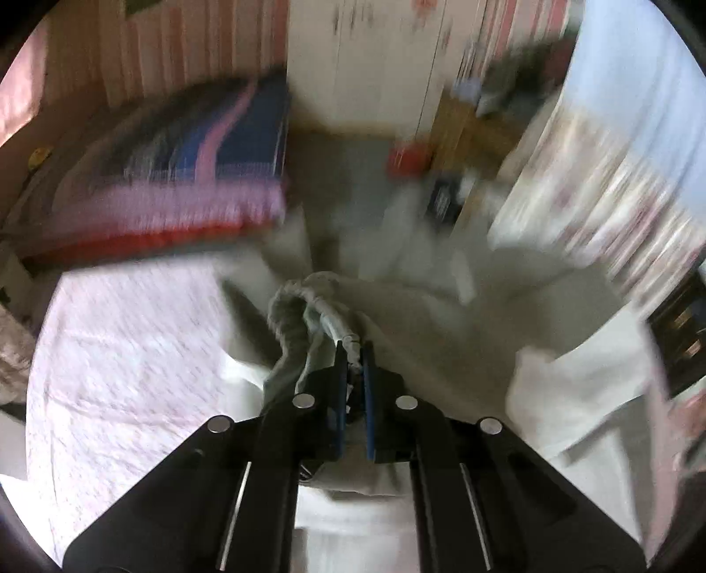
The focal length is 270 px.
Input: What depth would a depth sensor at the camera report for point [216, 107]?
1) 0.54 m
2) 1.17 m
Output: 2) 1.17 m
Input: What is the distance between the camera and point [427, 134]?
1) 2.19 m
2) 4.08 m
Output: 1) 2.19 m
Input: What is the distance between the camera and point [361, 65]?
1) 1.64 m
2) 2.56 m
3) 3.99 m
Output: 1) 1.64 m
Input: How far does the camera sit from point [181, 480]?
1) 0.08 m
2) 0.04 m
Output: 2) 0.04 m
